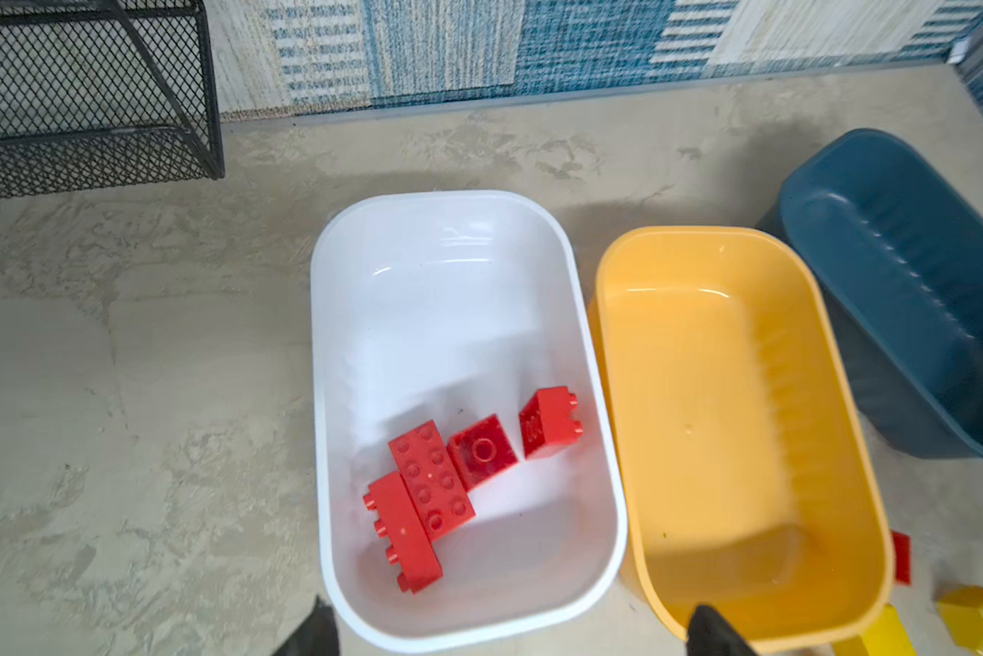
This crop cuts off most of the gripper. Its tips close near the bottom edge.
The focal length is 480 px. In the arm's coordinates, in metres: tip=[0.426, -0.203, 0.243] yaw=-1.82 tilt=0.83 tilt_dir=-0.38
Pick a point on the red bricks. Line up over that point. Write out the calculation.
Red bricks: pixel (439, 480)
Where the gripper would land: (455, 571)
Gap right in the picture ~ -0.012 m
Gap up in the picture ~ 0.050 m
Picture right, in the arm's axes = (cos(yaw), sin(yaw)) = (cos(-1.82), sin(-1.82)) = (-0.247, -0.969)
Picture up, in the arm's axes = (-sin(yaw), cos(yaw)) = (0.969, -0.247)
Move = gap right * picture right + gap up * picture up = -0.012 * (-0.247, -0.969) + 0.050 * (0.969, -0.247) = (0.051, -0.001) m
New position = tip + move = (0.426, -0.203) + (0.051, -0.001) = (0.477, -0.204) m
Length of the move = sqrt(0.051**2 + (-0.001)**2) = 0.051 m
Lined up before moving (within 0.02 m)? 0.051 >= 0.02, so no
